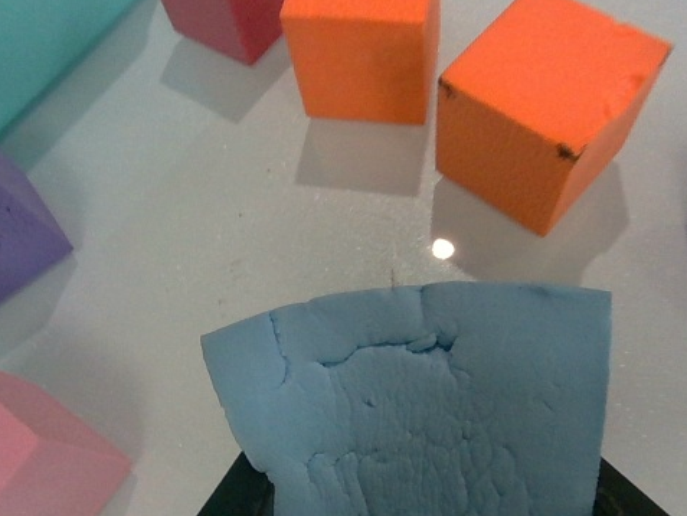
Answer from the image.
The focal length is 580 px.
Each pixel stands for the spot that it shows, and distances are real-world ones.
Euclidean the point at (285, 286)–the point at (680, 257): 16.7 cm
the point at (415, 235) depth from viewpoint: 26.0 cm
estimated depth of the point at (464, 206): 26.3 cm
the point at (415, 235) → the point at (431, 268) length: 1.8 cm
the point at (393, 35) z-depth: 23.8 cm
